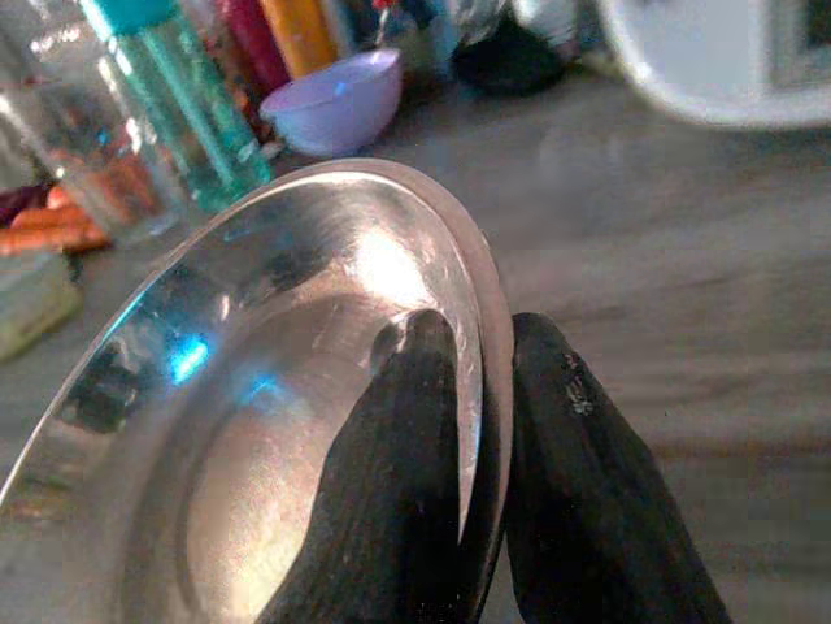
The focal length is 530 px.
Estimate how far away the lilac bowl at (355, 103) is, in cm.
46.1
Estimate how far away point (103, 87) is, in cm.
36.1
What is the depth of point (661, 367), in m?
0.174
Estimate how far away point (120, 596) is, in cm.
15.0
